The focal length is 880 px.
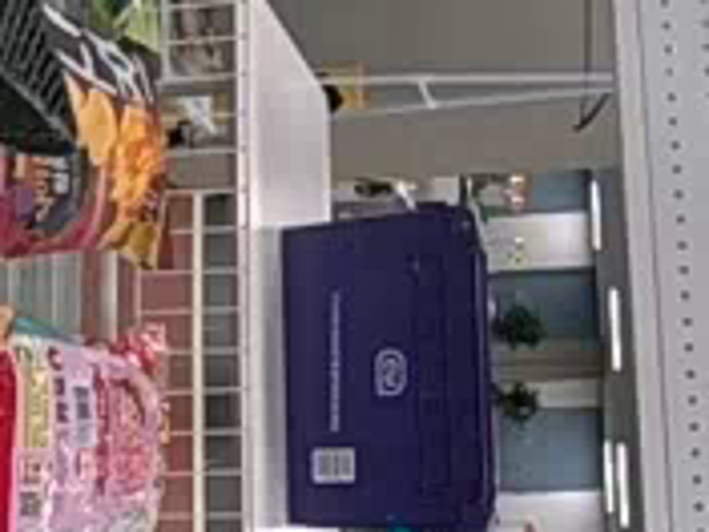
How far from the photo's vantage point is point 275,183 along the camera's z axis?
4.815 feet

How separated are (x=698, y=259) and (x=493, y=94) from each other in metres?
1.858

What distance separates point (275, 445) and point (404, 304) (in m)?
0.304

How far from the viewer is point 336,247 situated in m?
1.447

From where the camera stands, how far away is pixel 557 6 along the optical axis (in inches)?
90.97

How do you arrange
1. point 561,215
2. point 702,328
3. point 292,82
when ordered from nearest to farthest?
1. point 702,328
2. point 292,82
3. point 561,215

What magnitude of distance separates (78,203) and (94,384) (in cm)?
9.7

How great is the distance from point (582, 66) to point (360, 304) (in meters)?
1.180

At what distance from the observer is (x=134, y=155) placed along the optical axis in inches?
20.29

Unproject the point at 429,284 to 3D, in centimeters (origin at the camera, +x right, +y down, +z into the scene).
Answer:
(12.0, 3.1, 139.0)

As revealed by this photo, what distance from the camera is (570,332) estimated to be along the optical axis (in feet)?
36.422

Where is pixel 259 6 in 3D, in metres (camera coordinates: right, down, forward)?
(-0.147, -0.408, 1.444)

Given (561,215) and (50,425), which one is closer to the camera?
(50,425)

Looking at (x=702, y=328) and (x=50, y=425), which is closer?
(x=50, y=425)

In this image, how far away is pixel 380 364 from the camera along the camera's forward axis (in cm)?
139.2

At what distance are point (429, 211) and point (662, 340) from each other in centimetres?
88.6

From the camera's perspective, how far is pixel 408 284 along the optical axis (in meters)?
1.400

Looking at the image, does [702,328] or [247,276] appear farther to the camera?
[247,276]

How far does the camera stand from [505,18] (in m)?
2.335

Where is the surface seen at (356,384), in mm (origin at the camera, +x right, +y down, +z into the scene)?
(5, 193, 1399)

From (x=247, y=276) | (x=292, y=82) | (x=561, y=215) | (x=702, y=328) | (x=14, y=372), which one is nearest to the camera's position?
(x=14, y=372)

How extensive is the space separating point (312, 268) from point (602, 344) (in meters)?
10.145

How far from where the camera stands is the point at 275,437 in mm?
1390
